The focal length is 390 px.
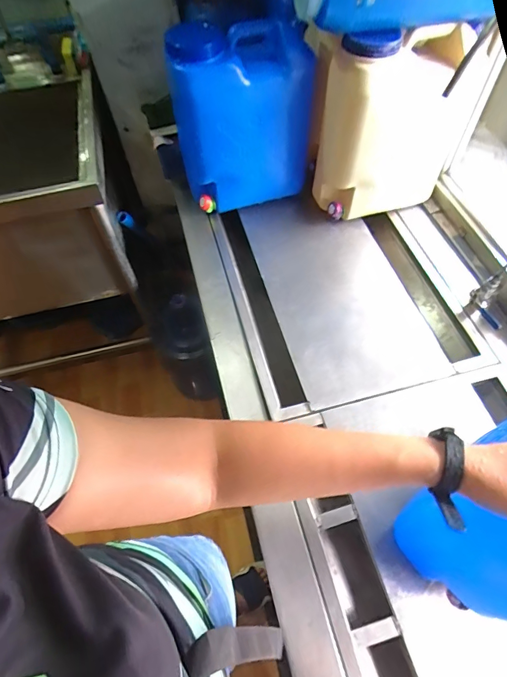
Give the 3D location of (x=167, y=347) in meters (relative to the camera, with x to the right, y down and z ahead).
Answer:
(-0.273, 0.029, 1.229)

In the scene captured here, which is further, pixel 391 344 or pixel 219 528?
pixel 219 528

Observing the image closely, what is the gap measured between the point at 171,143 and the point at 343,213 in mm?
513

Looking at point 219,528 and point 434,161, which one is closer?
point 434,161

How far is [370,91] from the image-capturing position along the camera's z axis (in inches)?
31.58

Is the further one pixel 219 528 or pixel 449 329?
pixel 219 528

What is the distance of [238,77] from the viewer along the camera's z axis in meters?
0.80

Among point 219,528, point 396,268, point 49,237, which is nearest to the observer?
point 49,237

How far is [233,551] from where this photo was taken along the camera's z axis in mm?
1231

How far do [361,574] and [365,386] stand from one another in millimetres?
346

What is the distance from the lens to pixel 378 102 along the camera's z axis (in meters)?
0.82

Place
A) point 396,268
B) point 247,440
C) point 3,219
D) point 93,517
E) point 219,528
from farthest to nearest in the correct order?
point 219,528, point 396,268, point 3,219, point 247,440, point 93,517

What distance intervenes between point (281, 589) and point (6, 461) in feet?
2.02

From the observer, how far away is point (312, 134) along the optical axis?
3.290 feet

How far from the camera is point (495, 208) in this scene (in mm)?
1109

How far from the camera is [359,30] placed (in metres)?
0.72

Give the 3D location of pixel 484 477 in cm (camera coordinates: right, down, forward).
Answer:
(19.8, 11.9, 33.2)

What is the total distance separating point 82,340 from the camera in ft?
4.94

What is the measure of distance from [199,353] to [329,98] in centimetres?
75.7

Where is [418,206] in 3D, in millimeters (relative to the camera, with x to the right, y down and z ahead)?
(460, -366, 1078)

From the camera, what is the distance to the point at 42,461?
0.666 ft

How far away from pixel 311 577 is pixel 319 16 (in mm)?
974

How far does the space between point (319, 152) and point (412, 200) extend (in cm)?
28.3
